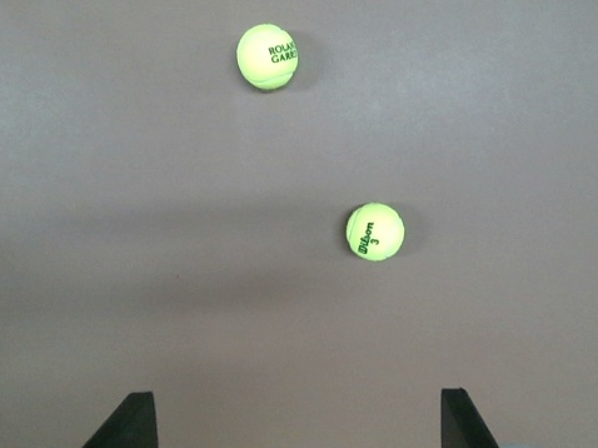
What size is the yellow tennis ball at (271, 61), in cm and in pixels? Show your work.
True size ≈ 6.7 cm
Edges: (244, 34), (290, 79)
Size in pixels = sqrt((290 - 244)^2 + (79 - 34)^2) = 64 px
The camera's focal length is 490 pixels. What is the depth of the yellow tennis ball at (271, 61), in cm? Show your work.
Depth = focal length * true size / size in pixels = 490 * 6.7 / 64 = 51.3 cm
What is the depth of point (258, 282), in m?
0.628
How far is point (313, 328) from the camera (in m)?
0.639
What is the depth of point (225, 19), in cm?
57.1
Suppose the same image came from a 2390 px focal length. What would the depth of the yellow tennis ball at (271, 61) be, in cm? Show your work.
Depth = focal length * true size / size in pixels = 2390 * 6.7 / 64 = 250.2 cm
